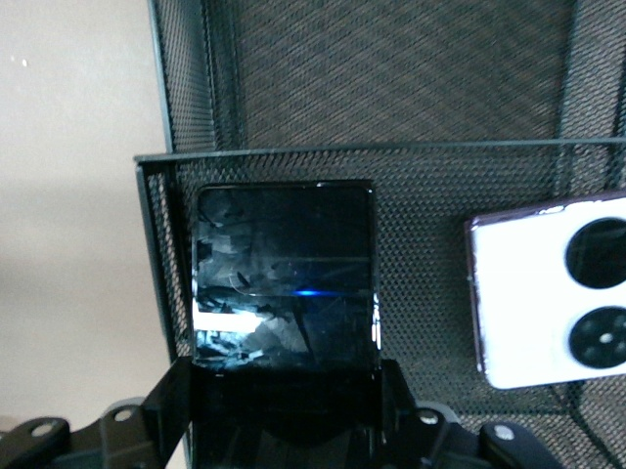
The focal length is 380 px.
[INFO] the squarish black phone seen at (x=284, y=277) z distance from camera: 14 centimetres
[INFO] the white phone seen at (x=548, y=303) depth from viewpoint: 16 centimetres
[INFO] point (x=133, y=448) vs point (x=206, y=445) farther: point (x=206, y=445)
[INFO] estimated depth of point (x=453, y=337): 31 centimetres
